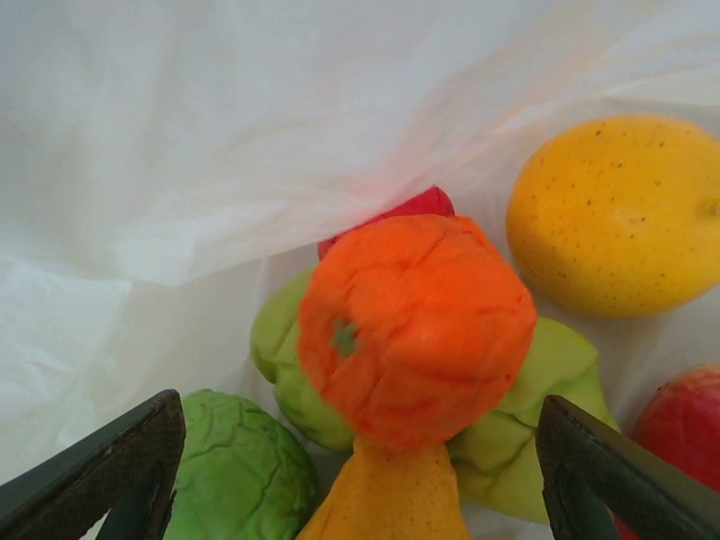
**Question:** What's the length of the vector from the orange fruit near x=416, y=327 to the yellow fruit near x=613, y=214?
a. 0.054 m b. 0.092 m c. 0.031 m
**Answer:** b

**Question:** depth from camera for the small red strawberry near x=416, y=205
a. 0.290 m b. 0.185 m
**Answer:** b

**Question:** Camera distance of the orange fruit near x=416, y=327?
a. 0.049 m b. 0.094 m
**Answer:** b

**Question:** Give me the direct distance from the red apple near x=689, y=428 to the leafy green fruit near x=242, y=471.
a. 0.237 m b. 0.402 m c. 0.140 m d. 0.083 m
**Answer:** c

**Question:** Estimate the distance between the camera and the leafy green fruit near x=242, y=471.
a. 0.141 m b. 0.080 m
**Answer:** a

**Question:** distance camera the lumpy green fruit near x=531, y=388
a. 0.132 m b. 0.070 m
**Answer:** a

